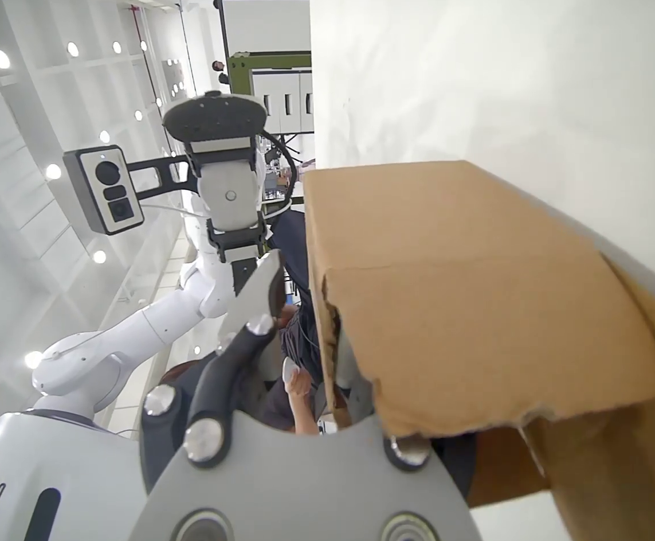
Query: Which is the far one, the spot at pixel column 367, row 162 or the carton located at column 476, row 305?
Result: The spot at pixel column 367, row 162
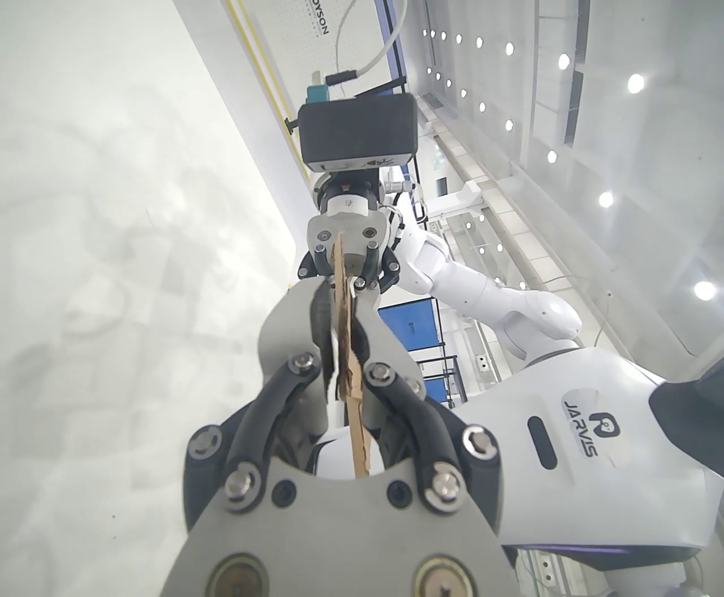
Query: Which is the far one, the carton located at column 345, row 333 or the spot at pixel column 320, row 146?
Result: The spot at pixel column 320, row 146
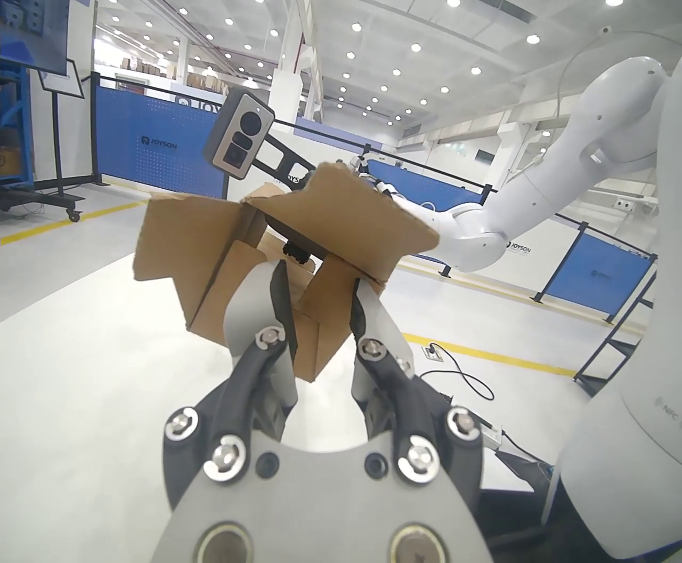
Query: Which is the far one, the spot at pixel column 577, row 188 or the spot at pixel column 343, row 111?
Result: The spot at pixel column 343, row 111
